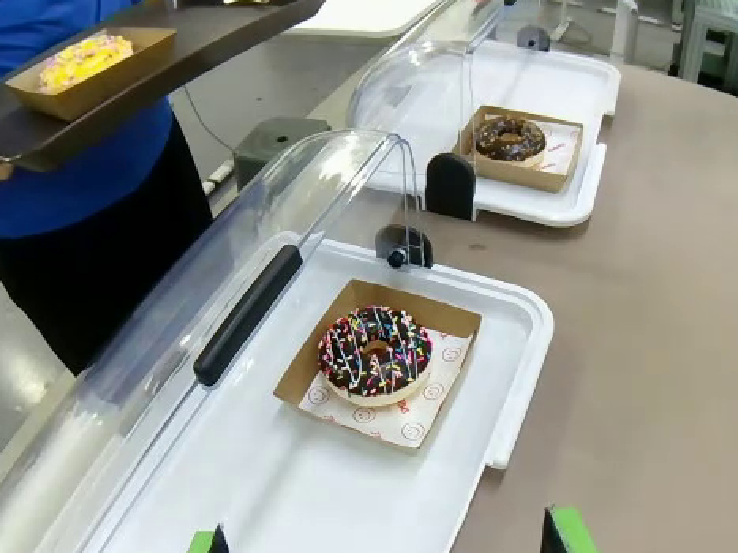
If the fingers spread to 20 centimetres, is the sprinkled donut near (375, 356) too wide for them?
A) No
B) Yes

A) No

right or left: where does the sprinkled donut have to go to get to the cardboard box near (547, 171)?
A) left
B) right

B) right

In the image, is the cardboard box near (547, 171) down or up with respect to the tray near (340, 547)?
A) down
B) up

B) up

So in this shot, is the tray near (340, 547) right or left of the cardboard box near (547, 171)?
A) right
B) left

B) left

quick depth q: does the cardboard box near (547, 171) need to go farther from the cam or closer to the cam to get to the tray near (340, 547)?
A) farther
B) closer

B) closer

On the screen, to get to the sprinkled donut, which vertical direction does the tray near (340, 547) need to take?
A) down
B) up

B) up

